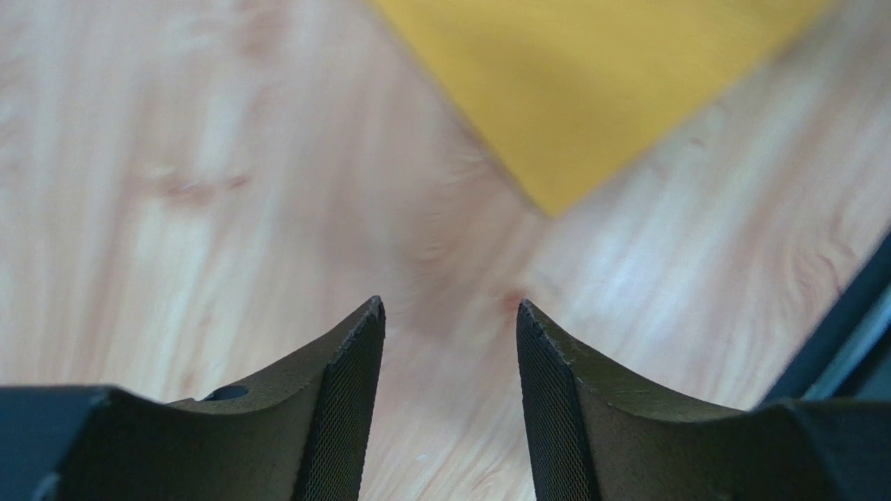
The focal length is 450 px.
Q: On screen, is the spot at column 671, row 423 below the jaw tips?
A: Yes
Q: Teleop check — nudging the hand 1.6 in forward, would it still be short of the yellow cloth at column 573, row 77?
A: Yes
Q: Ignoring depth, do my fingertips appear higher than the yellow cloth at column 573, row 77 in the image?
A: No
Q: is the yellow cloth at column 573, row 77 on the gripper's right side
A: Yes
